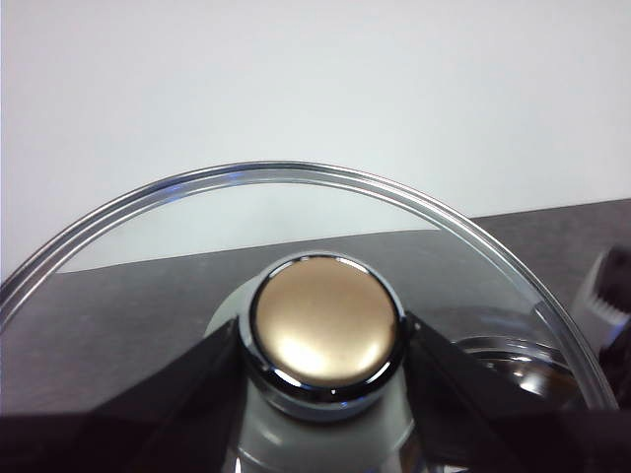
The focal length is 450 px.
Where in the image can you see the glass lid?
[297,197]

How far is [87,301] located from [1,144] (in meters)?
0.286

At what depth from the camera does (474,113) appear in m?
0.794

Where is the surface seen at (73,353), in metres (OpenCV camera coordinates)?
(-0.366, 0.171, 0.661)

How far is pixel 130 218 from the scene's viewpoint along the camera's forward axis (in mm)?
198

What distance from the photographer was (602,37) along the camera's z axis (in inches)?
29.72

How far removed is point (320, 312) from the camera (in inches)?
4.28

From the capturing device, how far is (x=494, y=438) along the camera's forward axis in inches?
2.84

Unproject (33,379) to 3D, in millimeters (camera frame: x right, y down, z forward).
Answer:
(-399, 197, 619)

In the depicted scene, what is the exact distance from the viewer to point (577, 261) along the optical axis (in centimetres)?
77.8

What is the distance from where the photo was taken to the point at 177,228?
0.839 m

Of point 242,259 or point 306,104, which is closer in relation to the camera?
point 306,104

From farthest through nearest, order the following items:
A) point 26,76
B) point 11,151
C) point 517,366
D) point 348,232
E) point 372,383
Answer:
point 348,232, point 11,151, point 26,76, point 517,366, point 372,383

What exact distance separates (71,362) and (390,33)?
27.05 inches

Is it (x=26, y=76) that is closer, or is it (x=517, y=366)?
(x=517, y=366)

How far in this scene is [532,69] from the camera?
76.7 cm

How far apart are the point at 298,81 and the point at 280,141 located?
104 millimetres

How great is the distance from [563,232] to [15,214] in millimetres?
998
